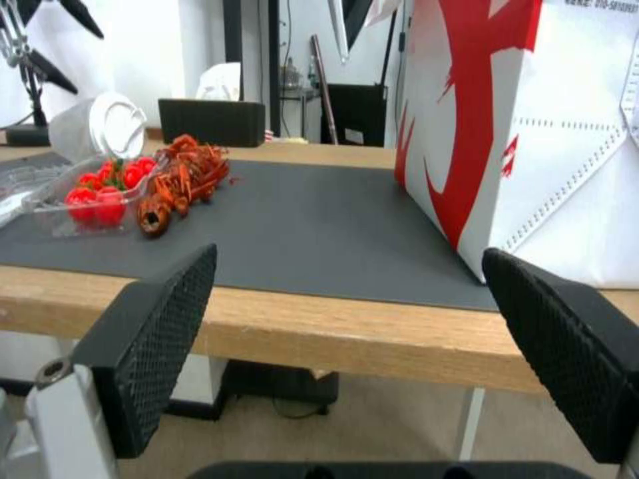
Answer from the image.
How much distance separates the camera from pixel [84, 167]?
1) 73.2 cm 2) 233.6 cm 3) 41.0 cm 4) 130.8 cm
3) 41.0 cm
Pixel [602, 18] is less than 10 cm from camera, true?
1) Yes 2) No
2) No
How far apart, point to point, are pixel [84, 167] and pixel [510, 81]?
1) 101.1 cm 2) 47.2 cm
2) 47.2 cm
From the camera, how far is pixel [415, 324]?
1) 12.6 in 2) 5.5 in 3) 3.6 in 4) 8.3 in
4) 8.3 in
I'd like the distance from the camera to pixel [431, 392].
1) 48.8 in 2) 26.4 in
1) 48.8 in
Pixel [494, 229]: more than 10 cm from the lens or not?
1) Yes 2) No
1) Yes
